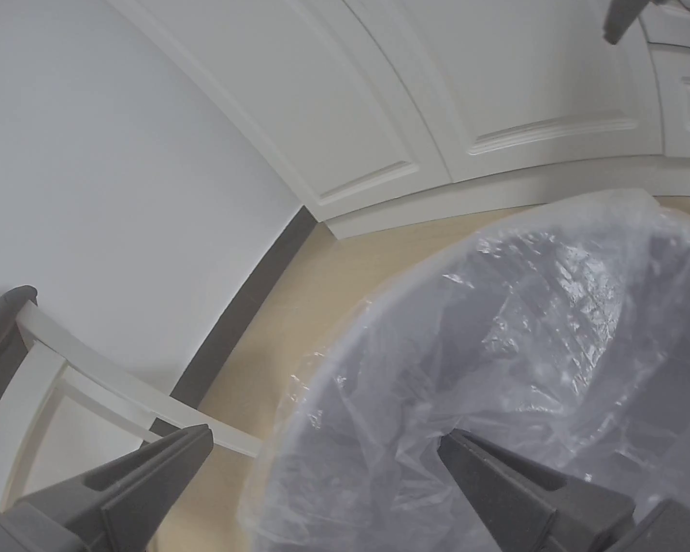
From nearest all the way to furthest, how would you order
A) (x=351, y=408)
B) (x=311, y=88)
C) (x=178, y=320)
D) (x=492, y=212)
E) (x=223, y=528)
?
(x=351, y=408) < (x=223, y=528) < (x=311, y=88) < (x=492, y=212) < (x=178, y=320)

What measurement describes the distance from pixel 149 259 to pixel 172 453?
68.8cm

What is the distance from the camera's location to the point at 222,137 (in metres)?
0.728

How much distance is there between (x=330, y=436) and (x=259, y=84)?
61.8cm

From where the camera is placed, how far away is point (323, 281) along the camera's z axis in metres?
0.671

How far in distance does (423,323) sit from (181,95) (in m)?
0.977

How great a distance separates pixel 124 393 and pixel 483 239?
33.9 centimetres

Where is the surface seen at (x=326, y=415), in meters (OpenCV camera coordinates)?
(-0.007, 0.060, 0.096)

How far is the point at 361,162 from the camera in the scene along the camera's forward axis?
0.524m

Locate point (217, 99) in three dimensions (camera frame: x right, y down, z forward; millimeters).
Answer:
(-300, -445, 506)

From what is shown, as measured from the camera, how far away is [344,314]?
1.714 ft

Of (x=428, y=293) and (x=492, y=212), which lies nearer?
(x=428, y=293)

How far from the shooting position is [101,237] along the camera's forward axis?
1.517 feet

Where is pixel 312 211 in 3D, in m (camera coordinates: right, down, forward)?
(-0.092, -0.185, 0.711)

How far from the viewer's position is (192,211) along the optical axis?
65.0cm

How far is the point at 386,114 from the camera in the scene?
418mm

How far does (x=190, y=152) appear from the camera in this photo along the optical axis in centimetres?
65.1

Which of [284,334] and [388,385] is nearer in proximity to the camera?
[388,385]

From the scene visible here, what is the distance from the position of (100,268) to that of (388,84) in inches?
29.47

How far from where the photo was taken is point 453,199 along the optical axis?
1.671 ft

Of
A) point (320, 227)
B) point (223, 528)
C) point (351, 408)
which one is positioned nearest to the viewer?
point (351, 408)

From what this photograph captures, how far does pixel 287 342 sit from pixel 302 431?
0.503 meters

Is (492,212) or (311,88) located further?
(492,212)
